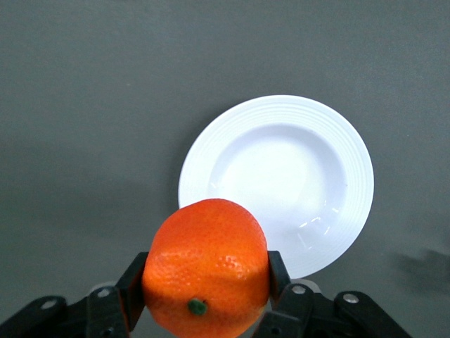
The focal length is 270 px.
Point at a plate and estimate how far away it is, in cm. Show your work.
Position in the image: (280, 155)
Edges: (207, 127), (363, 225)
Size in pixels = √((363 - 207)² + (225 - 127)²) = 184 px
Physical size ≈ 21.4 cm
Distance from the camera = focal length · physical size / size in pixels = 270 · 21.4 / 184 = 31.4 cm
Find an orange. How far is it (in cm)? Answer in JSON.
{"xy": [205, 278], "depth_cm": 11.7}
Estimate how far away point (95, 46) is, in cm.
29.2
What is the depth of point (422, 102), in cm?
32.2
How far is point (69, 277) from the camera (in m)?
0.355
